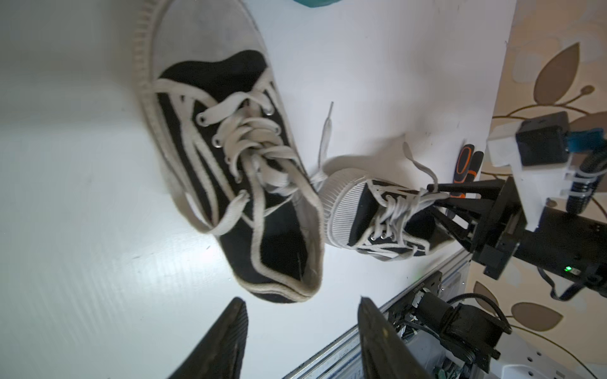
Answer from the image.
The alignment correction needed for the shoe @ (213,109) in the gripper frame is 57 millimeters left and 69 millimeters up.
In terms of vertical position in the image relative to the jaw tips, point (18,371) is further down.
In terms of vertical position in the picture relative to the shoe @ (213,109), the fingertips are further down.
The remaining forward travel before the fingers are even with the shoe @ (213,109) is 81 millimeters.
